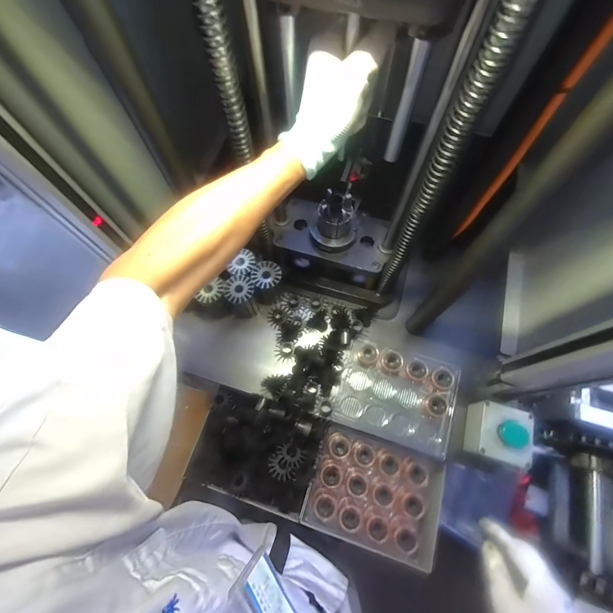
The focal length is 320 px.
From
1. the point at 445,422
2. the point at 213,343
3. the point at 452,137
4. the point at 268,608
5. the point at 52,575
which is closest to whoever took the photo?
the point at 52,575

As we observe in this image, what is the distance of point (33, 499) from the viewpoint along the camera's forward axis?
0.527 feet

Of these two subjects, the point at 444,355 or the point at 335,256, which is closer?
the point at 335,256

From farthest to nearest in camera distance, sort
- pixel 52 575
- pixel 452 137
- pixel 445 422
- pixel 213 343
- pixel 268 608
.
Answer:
pixel 213 343 > pixel 445 422 > pixel 452 137 > pixel 268 608 > pixel 52 575

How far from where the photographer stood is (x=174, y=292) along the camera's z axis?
10.96 inches

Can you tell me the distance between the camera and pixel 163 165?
0.37 m

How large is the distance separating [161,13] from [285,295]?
51.7 centimetres

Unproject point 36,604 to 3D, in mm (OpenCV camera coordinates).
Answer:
(-120, 132, 140)

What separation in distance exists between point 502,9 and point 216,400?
0.60 m

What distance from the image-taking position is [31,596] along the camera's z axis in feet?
0.46

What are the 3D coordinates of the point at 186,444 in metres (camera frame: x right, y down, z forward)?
(-0.215, 0.247, 0.564)

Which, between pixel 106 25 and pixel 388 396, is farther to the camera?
pixel 388 396

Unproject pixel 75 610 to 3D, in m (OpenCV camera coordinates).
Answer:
(-0.111, 0.146, 0.151)

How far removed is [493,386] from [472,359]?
0.07m

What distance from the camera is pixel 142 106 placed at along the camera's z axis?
0.30m

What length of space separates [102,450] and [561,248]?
66.7 centimetres

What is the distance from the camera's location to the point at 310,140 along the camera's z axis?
30.3 centimetres

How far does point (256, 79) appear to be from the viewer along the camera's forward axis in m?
0.33

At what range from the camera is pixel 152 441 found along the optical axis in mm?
264

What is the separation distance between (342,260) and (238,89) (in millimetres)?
289

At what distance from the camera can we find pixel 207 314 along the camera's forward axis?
0.62 m

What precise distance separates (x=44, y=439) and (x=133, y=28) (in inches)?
24.14

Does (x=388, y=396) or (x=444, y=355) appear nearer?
(x=388, y=396)
